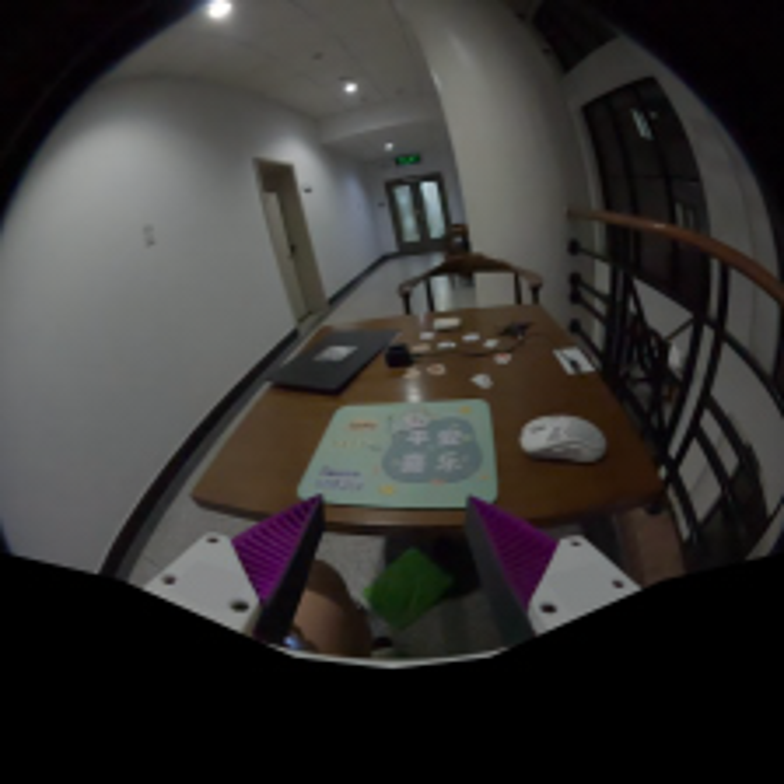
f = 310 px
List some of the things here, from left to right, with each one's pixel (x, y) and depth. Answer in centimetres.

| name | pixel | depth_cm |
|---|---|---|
| small white sticker | [330, 355] | 74.3 |
| black laptop | [334, 362] | 70.7 |
| green mouse pad | [386, 453] | 43.2 |
| black power adapter | [397, 355] | 64.7 |
| green cloth | [414, 582] | 88.0 |
| wooden chair | [467, 264] | 145.9 |
| white computer mouse | [572, 439] | 33.5 |
| white card | [572, 358] | 55.1 |

